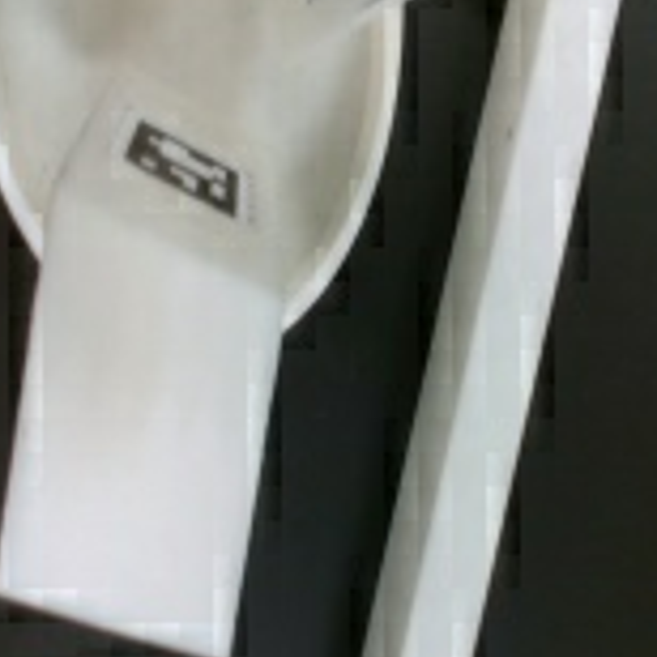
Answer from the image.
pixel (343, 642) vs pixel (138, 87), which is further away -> The farther one is pixel (343, 642).
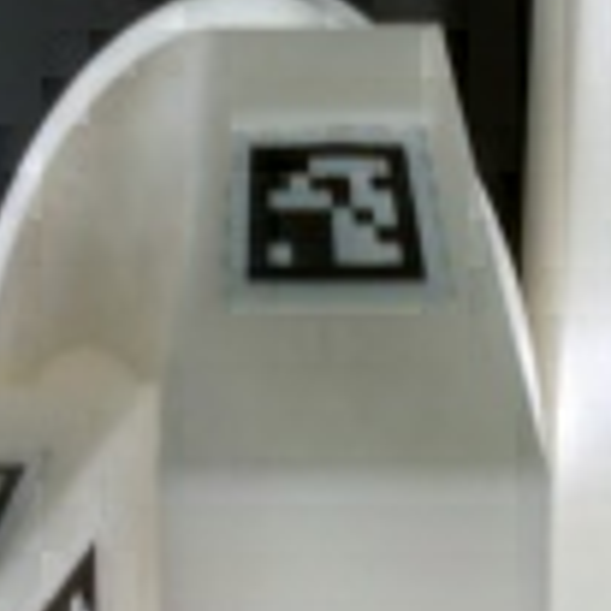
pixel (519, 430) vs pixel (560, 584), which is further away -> The farther one is pixel (560, 584).
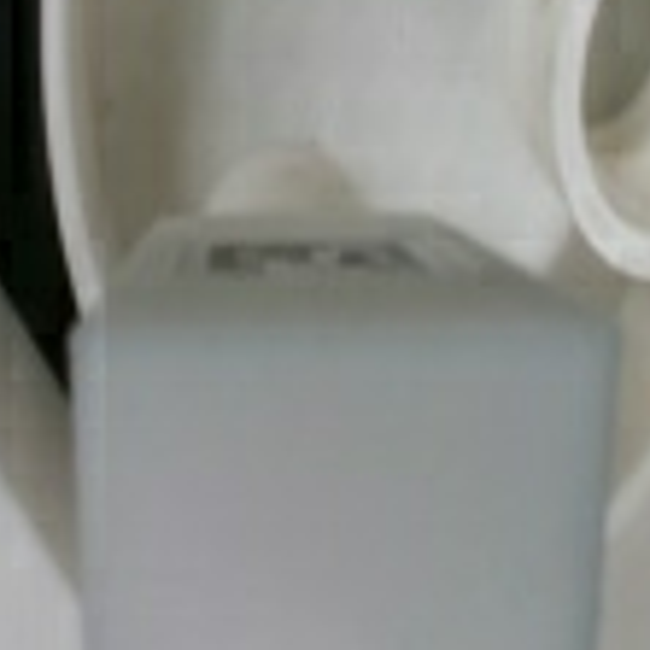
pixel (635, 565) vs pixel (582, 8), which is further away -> The farther one is pixel (635, 565).
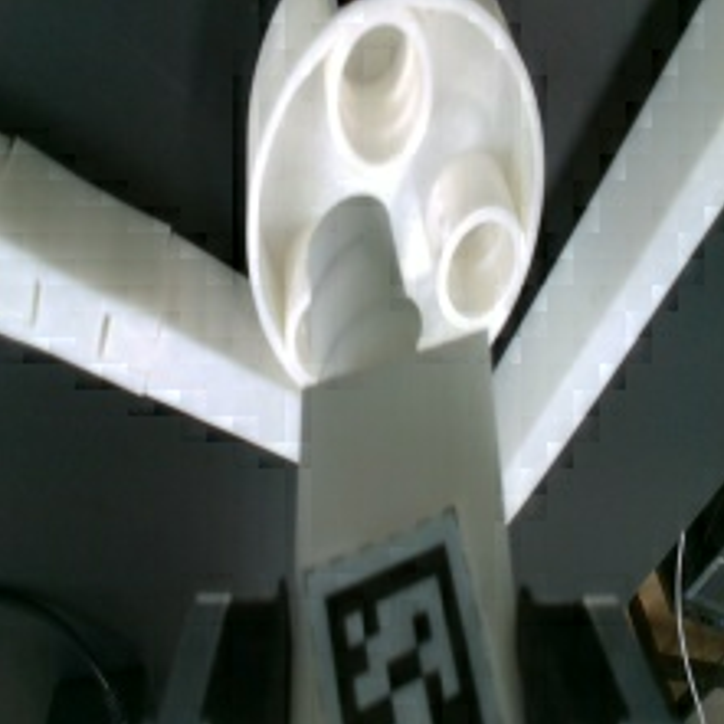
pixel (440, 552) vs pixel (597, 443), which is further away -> The farther one is pixel (597, 443).
